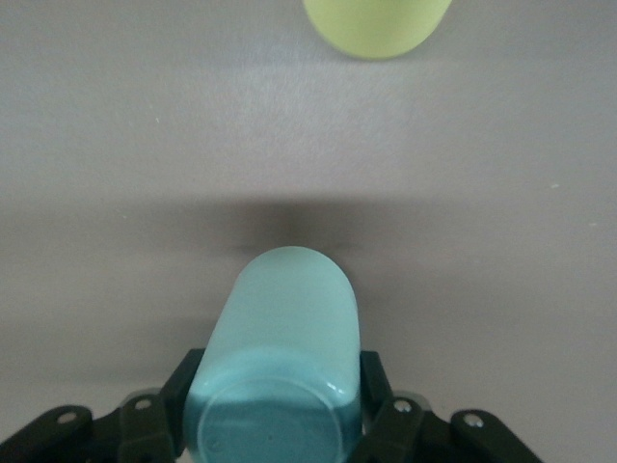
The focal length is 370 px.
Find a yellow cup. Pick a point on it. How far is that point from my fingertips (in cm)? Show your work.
Where the fingertips would meet: at (286, 368), depth: about 16.4 cm
Yellow cup: at (371, 29), depth: about 16.5 cm
Ahead = object depth - fingertip depth = 16.5 - 16.4 = 0.1 cm
Right of the fingertips: about 3.8 cm
Down from the fingertips: about -15.0 cm
Total distance = sqrt(ahead^2 + right^2 + down^2) = sqrt(0.1^2 + 3.8^2 + (-15.0)^2) = 15.5 cm
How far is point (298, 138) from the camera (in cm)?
20.1
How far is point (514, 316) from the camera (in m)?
0.218
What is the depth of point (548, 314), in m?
0.218
